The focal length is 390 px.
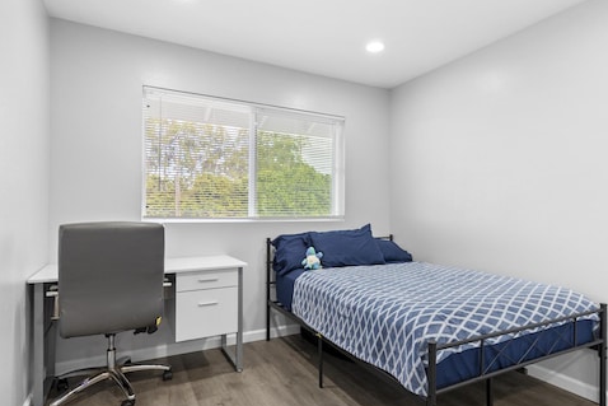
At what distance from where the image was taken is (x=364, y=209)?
419cm

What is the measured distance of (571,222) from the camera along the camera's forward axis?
8.07ft

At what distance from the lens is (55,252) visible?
119 inches

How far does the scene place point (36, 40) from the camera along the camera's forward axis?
258 centimetres

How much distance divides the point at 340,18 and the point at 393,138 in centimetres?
175

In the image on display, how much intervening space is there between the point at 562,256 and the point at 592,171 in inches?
23.6

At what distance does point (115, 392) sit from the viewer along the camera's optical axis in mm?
2651

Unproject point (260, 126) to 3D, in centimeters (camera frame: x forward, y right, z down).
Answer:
(374, -41, -73)

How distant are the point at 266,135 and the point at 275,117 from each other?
0.21 metres

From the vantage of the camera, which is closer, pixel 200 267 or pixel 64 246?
pixel 64 246

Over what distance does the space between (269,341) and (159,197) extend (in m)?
1.60

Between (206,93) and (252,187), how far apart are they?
0.91 metres

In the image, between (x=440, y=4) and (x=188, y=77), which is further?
(x=188, y=77)

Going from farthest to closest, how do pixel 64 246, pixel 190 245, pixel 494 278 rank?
pixel 190 245 → pixel 494 278 → pixel 64 246

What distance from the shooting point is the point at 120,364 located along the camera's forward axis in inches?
118

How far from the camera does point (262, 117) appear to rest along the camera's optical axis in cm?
375

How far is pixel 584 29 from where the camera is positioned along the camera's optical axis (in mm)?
2411

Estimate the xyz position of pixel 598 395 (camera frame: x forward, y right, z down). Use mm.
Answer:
(2275, 1847, 1205)

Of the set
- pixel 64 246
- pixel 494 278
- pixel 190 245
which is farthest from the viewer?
pixel 190 245

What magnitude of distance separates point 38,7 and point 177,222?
5.59 feet

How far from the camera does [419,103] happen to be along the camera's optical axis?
12.8ft

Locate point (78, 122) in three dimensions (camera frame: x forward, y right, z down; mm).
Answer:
(3057, -1680, -600)

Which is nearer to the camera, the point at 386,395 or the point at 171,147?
the point at 386,395
